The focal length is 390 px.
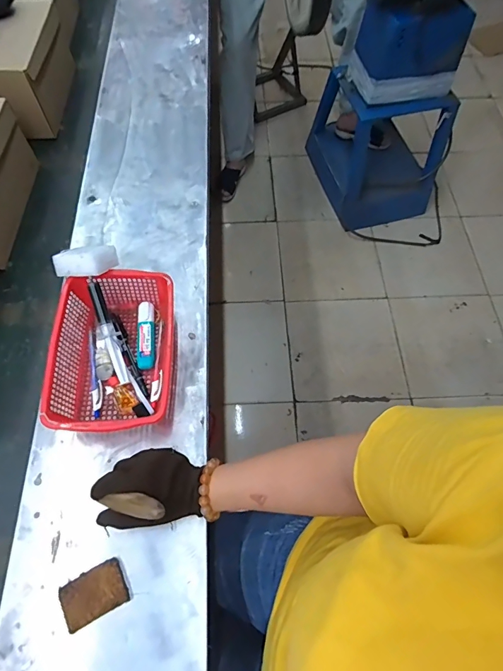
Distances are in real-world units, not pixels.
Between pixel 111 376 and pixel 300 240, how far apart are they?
4.169 ft

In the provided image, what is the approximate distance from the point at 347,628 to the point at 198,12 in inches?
48.35

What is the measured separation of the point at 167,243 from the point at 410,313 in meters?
1.125

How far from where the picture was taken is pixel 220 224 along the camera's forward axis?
1641 mm

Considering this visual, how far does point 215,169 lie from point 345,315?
858 millimetres

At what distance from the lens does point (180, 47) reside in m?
0.917

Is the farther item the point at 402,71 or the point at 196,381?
the point at 402,71

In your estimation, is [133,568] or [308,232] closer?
[133,568]

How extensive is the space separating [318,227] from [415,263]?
42.7 cm

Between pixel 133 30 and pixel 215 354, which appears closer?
pixel 133 30

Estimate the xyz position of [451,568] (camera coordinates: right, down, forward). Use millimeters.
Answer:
(99, 115, 195)

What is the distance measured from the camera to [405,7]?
1.093m

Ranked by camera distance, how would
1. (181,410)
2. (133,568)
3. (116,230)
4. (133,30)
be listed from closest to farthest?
(133,568) → (181,410) → (116,230) → (133,30)

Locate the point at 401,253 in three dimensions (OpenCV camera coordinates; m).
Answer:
(0.629, -0.342, 1.653)

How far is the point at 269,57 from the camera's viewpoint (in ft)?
7.340

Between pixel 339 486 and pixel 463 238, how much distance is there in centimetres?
161.8

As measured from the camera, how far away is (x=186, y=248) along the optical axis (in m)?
0.668

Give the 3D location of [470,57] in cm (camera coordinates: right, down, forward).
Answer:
(119.7, -152.1, 215.7)

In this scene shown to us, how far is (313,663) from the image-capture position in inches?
9.58

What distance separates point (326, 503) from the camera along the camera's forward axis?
39.5 centimetres

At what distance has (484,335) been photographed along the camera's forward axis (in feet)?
4.814

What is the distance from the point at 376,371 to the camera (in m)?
1.391

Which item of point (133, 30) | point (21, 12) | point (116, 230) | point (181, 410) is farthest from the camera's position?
point (133, 30)
